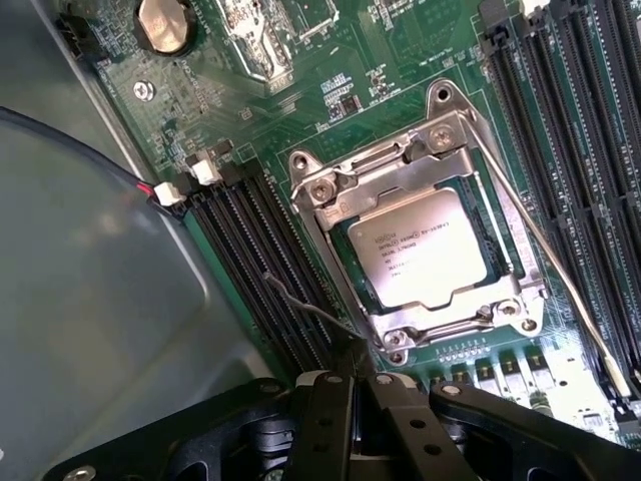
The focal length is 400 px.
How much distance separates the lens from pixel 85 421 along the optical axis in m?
0.115

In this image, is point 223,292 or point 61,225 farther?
point 223,292

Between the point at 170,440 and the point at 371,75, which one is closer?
the point at 170,440

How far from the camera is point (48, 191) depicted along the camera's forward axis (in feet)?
0.422

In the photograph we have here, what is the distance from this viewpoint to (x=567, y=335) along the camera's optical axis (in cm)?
15.3

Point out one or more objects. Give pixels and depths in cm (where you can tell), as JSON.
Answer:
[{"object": "metal retention bracket", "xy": [331, 179], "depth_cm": 14.7}, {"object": "thin wire lever", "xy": [561, 272]}]

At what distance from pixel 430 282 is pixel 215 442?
9.6 centimetres

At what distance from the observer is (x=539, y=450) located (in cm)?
8.0

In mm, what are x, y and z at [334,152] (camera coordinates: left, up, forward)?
(-5, 35, 150)

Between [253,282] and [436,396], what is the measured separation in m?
0.100

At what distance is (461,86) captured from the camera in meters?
0.130

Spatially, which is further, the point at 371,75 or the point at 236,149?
the point at 236,149

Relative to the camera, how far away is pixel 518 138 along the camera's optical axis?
0.427ft

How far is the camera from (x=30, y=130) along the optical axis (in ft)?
0.427

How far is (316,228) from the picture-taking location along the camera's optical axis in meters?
0.159

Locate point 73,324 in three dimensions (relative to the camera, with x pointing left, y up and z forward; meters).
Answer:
(0.077, -0.025, 0.121)

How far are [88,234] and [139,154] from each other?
1.90 inches

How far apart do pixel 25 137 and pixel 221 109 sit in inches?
2.60
